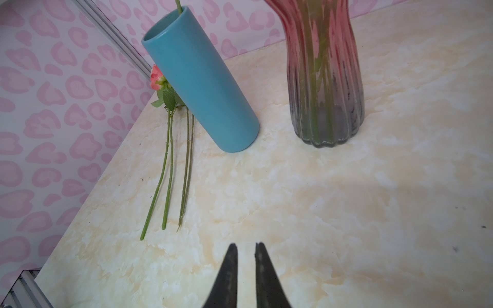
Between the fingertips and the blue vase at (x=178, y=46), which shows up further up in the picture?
In the picture, the blue vase at (x=178, y=46) appears further up.
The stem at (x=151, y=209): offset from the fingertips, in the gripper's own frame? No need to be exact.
The fingertips will meet the stem at (x=151, y=209) after a gripper-frame move of 0.20 m to the left, 0.18 m down and 0.23 m forward.
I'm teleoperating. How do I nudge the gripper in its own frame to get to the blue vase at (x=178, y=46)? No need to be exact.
You'd move 0.07 m to the left, 0.10 m up and 0.17 m forward.
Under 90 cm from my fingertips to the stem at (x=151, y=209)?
yep
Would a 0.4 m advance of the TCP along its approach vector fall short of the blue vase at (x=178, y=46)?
nope
